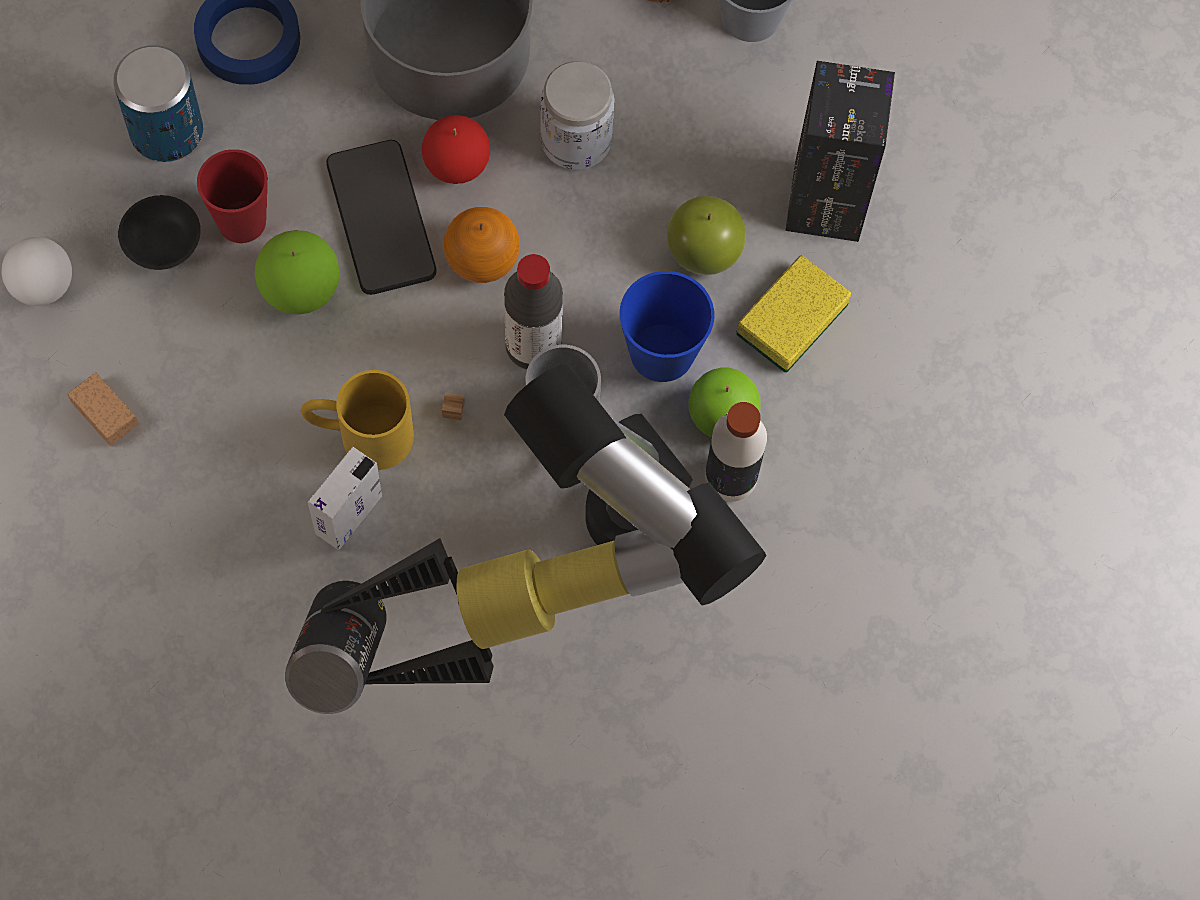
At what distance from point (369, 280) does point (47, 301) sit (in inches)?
12.22

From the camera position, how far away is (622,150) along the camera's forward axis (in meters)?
2.496

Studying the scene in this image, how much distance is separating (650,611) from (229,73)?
700 millimetres

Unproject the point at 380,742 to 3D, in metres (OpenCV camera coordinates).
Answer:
(-0.201, 0.268, 2.270)

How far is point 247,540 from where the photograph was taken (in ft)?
7.665

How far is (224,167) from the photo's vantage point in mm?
2404

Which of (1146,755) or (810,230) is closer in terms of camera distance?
(1146,755)

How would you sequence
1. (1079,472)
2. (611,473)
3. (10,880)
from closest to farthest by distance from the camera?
(611,473), (10,880), (1079,472)

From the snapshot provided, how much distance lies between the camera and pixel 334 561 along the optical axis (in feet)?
7.648

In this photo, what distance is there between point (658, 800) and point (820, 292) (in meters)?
0.525

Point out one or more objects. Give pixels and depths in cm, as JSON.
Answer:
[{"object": "jar", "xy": [577, 115], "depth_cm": 239.3}]

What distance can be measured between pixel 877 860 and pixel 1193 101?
86.3cm

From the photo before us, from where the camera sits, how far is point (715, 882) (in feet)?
7.321

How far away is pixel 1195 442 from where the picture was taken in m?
2.399

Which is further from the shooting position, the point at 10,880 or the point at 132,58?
the point at 132,58

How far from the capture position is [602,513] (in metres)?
2.319

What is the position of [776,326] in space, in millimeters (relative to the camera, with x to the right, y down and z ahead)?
(171, -120, 2401)

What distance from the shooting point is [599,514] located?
2.318 meters
